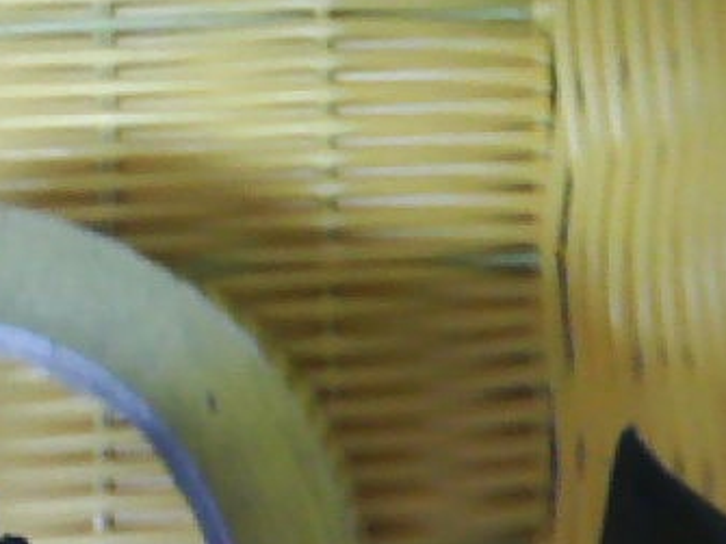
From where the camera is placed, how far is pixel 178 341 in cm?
13.2

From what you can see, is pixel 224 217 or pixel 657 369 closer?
pixel 657 369

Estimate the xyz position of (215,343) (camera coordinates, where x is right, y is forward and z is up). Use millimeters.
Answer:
(-18, 132, -9)

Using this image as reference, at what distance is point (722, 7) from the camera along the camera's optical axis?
141mm

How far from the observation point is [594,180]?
16.8 centimetres

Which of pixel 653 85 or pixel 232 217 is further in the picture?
pixel 232 217

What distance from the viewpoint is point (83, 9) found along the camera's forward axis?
0.184m

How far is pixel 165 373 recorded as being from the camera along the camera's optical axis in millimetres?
131

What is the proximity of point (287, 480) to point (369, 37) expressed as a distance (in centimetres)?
8.4

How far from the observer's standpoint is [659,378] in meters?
0.153

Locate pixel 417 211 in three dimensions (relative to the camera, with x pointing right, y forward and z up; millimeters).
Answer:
(9, 182, 10)

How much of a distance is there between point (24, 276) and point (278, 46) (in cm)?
7.0

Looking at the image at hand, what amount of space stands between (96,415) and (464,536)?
0.065 metres

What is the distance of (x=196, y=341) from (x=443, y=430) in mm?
62

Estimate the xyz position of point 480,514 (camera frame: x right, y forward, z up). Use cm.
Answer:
(1.9, 17.8, -4.0)

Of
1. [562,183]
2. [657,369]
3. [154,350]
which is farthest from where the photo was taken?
[562,183]

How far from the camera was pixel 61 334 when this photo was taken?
132 mm

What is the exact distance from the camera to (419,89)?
0.182m

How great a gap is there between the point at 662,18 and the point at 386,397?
0.073m

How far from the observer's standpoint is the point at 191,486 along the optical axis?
13.1 cm

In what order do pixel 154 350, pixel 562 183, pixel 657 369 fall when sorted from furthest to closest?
pixel 562 183, pixel 657 369, pixel 154 350

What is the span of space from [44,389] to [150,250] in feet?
0.098

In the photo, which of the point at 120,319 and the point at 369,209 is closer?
the point at 120,319
